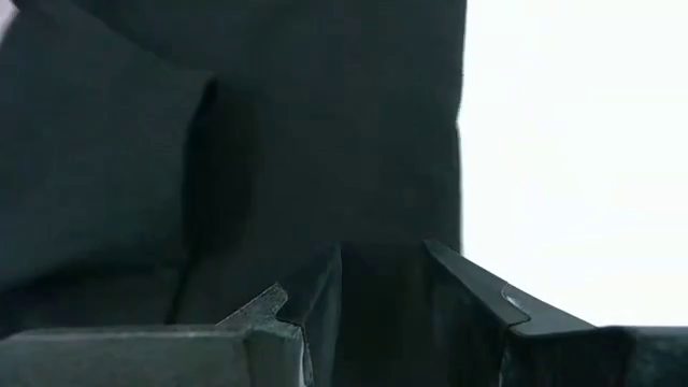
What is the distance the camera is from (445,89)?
0.433ft

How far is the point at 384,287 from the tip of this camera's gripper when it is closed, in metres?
0.015

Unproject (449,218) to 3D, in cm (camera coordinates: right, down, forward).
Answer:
(3.6, 0.8, 12.2)

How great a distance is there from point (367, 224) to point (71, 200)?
0.317 feet

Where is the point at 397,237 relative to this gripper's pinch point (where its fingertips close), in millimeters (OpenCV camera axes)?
(7, -5, 12)

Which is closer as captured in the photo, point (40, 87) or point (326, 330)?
point (326, 330)

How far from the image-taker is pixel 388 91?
0.132 meters

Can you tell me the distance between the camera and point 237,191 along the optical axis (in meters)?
0.130

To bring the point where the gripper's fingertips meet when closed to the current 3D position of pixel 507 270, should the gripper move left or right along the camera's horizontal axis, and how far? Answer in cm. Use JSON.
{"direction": "right", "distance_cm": 5.1}

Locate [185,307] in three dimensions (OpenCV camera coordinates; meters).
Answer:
(-0.058, 0.040, 0.123)

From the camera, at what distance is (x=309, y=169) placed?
129 millimetres

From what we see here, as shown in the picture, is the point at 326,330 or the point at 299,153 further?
the point at 299,153

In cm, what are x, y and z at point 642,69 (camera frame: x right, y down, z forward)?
(12.0, -5.2, 13.9)

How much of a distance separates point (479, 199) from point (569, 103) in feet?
0.178

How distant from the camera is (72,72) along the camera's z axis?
12.1cm

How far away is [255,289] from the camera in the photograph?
0.123 metres

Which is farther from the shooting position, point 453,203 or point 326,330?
point 453,203

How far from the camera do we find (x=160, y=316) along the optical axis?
0.121 metres

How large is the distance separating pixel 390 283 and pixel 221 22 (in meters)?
0.126

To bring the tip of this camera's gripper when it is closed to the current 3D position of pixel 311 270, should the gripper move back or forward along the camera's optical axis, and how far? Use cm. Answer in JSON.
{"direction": "back", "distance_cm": 2.6}

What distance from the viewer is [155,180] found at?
0.113 m

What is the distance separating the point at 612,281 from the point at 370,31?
13.3cm

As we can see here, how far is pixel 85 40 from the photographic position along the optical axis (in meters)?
0.125

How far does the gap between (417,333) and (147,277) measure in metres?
0.096
